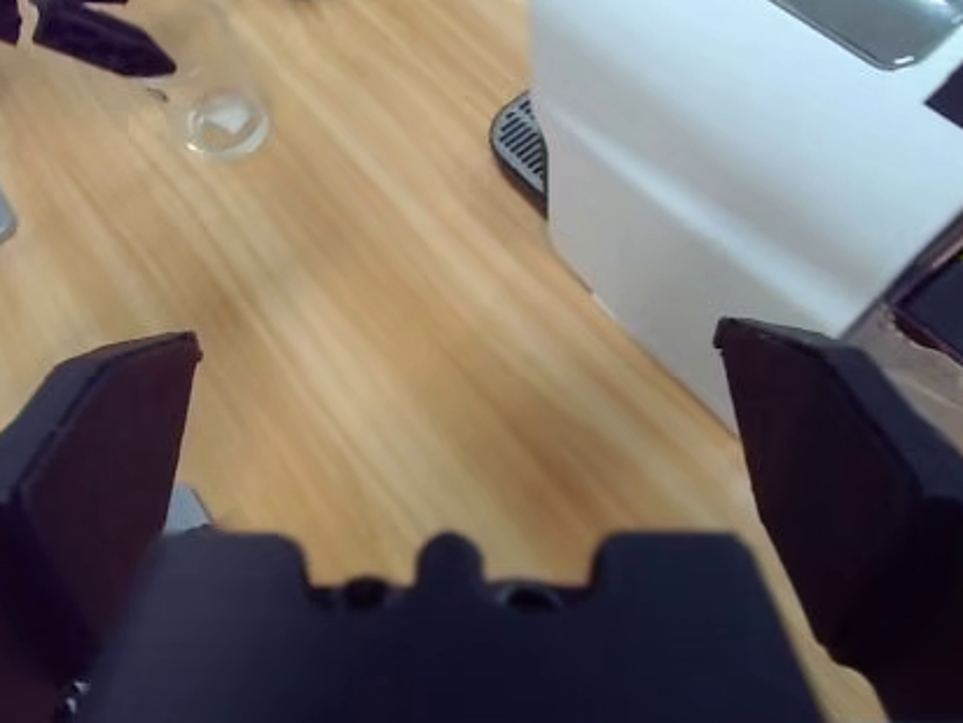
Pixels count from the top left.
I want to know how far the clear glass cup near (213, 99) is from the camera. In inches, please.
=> 21.7 in.
